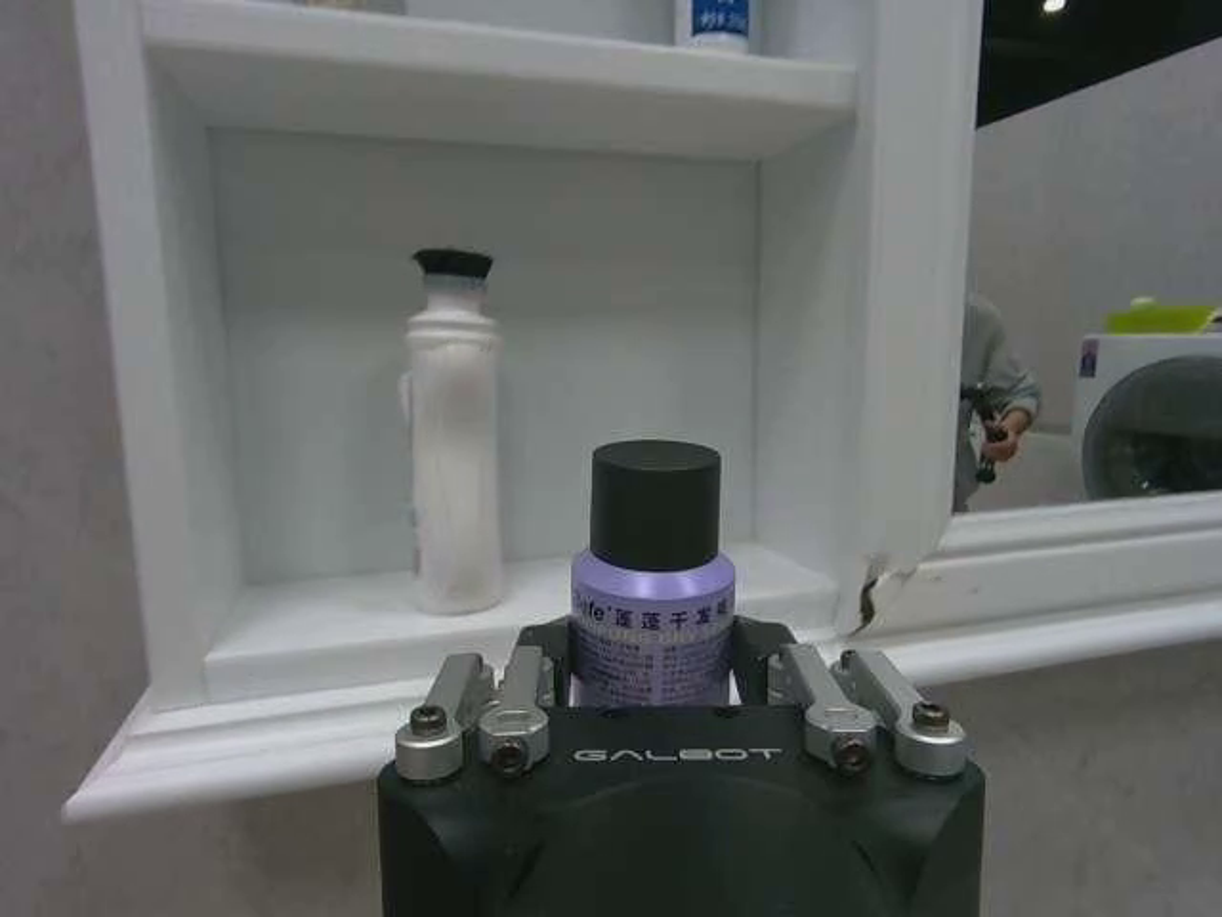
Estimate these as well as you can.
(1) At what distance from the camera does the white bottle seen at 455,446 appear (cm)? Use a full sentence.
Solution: The white bottle seen at 455,446 lies at roughly 29.5 centimetres from the camera.
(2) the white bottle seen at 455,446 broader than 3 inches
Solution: no
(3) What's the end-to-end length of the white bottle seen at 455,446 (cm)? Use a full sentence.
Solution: The maximum extent of the white bottle seen at 455,446 is roughly 14.5 centimetres.
